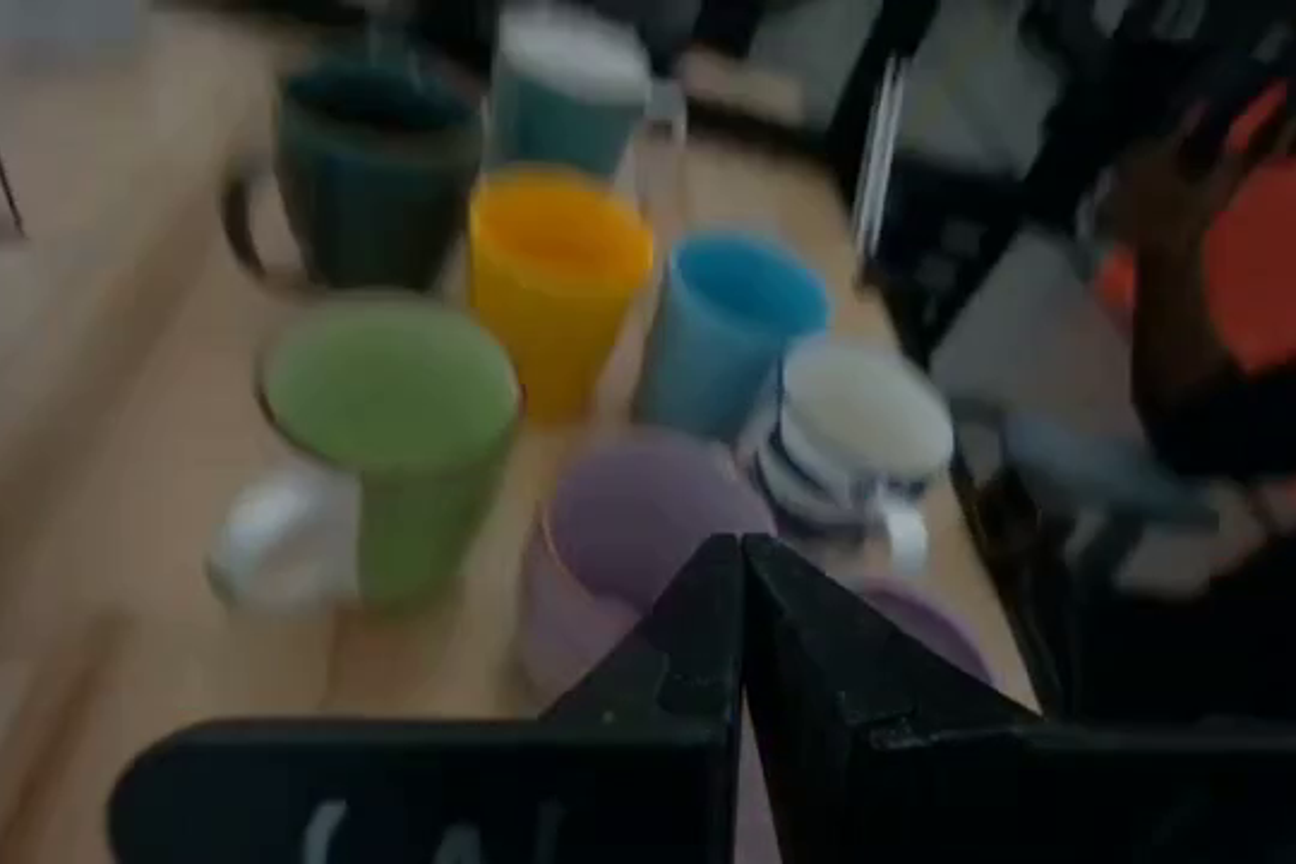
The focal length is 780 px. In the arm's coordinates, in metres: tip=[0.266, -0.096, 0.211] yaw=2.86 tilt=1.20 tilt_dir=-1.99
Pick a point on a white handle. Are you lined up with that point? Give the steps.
White handle: at (284, 543)
Going straight down, the gripper lands: below the image
Offset right in the image ≈ -0.095 m
Offset up in the image ≈ 0.091 m
Image right, in the arm's axes = (cos(yaw), sin(yaw)) = (cos(2.86), sin(2.86)) = (-0.961, 0.278)
Image up, in the arm's axes = (-sin(yaw), cos(yaw)) = (-0.278, -0.961)
Move = offset right × image right + offset up × image up = -0.095 × (-0.961, 0.278) + 0.091 × (-0.278, -0.961) = (0.066, -0.114) m
Goal = tip + move = (0.266, -0.096) + (0.066, -0.114) = (0.332, -0.210) m
Length of the move = √(0.066² + (-0.114)²) = 0.132 m
Lined up (within 0.02 m)? 0.132 ≥ 0.02, so no
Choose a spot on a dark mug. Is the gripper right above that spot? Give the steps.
Dark mug: at (375, 164)
Going straight down, the gripper lands: below the image
Offset right in the image ≈ -0.119 m
Offset up in the image ≈ 0.268 m
Image right, in the arm's axes = (cos(yaw), sin(yaw)) = (cos(2.86), sin(2.86)) = (-0.961, 0.278)
Image up, in the arm's axes = (-sin(yaw), cos(yaw)) = (-0.278, -0.961)
Move = offset right × image right + offset up × image up = -0.119 × (-0.961, 0.278) + 0.268 × (-0.278, -0.961) = (0.040, -0.291) m
Goal = tip + move = (0.266, -0.096) + (0.040, -0.291) = (0.306, -0.387) m
Length of the move = √(0.040² + (-0.291)²) = 0.294 m
Lined up (within 0.02 m)? 0.294 ≥ 0.02, so no
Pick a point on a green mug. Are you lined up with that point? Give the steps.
Green mug: at (387, 380)
Going straight down, the gripper lands: below the image
Offset right in the image ≈ -0.085 m
Offset up in the image ≈ 0.167 m
Image right, in the arm's axes = (cos(yaw), sin(yaw)) = (cos(2.86), sin(2.86)) = (-0.961, 0.278)
Image up, in the arm's axes = (-sin(yaw), cos(yaw)) = (-0.278, -0.961)
Move = offset right × image right + offset up × image up = -0.085 × (-0.961, 0.278) + 0.167 × (-0.278, -0.961) = (0.035, -0.184) m
Goal = tip + move = (0.266, -0.096) + (0.035, -0.184) = (0.301, -0.280) m
Length of the move = √(0.035² + (-0.184)²) = 0.187 m
Lined up (within 0.02 m)? 0.187 ≥ 0.02, so no
